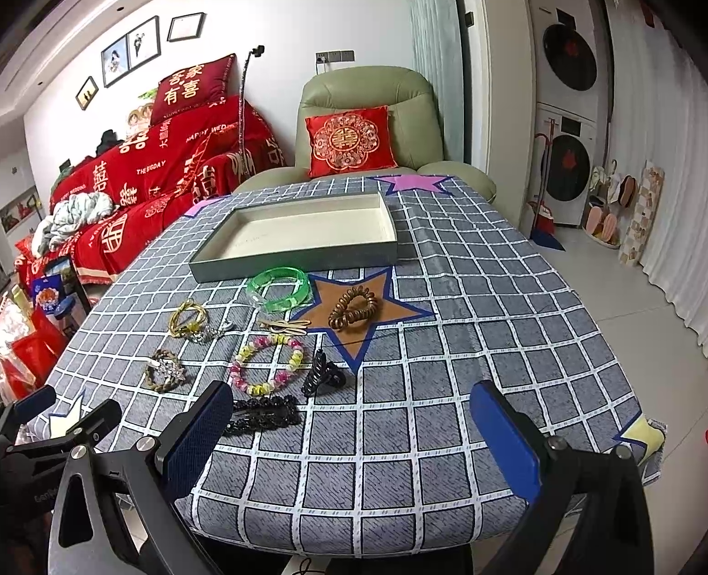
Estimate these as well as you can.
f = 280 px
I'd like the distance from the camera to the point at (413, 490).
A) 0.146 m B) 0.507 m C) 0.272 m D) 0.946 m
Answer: A
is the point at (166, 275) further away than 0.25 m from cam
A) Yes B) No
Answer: A
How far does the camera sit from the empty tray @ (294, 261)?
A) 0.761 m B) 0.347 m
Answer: B
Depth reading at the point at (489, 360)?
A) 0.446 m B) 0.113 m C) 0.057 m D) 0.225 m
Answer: D
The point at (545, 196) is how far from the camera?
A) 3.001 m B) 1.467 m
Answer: B
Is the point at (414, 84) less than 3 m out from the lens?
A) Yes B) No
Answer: A
